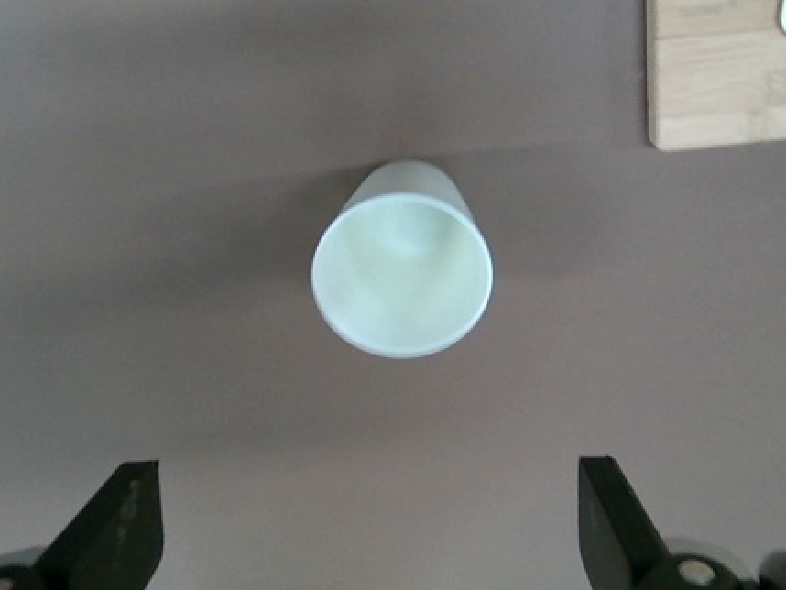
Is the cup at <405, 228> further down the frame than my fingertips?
No.

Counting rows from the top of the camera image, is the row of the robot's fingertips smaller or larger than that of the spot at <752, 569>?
The row number is smaller for the robot's fingertips.

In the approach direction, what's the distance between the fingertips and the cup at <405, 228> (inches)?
I'd say 8.6 inches.

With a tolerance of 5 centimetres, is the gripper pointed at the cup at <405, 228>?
yes

